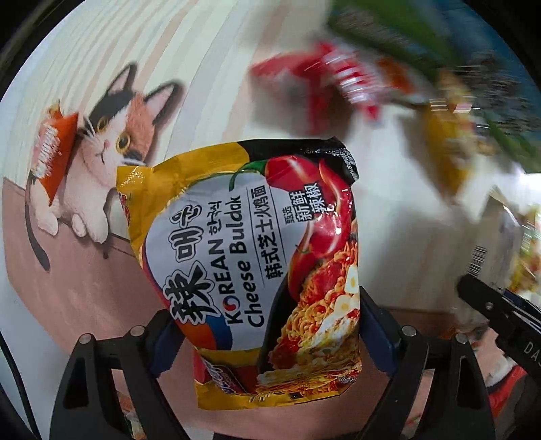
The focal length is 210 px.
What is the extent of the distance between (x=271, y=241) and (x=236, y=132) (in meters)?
0.067

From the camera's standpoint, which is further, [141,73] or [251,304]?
[141,73]

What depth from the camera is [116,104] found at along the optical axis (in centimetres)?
9.5

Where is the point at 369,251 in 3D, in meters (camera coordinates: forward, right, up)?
(0.108, 0.054, -0.013)

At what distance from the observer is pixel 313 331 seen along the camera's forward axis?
0.233 feet

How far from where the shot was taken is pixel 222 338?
2.65 inches

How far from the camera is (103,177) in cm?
10.2

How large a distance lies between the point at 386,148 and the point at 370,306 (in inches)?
3.43

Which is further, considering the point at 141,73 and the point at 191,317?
the point at 141,73

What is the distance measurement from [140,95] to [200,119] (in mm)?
55

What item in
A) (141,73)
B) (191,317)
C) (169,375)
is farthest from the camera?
(169,375)

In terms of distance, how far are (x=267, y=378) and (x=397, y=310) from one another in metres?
0.094

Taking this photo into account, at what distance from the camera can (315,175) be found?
7.0 centimetres

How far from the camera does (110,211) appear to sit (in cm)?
10.5

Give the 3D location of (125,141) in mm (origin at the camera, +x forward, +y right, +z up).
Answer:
(99, -95, 56)

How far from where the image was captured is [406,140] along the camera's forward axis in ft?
0.329

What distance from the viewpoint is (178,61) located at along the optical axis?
0.305ft
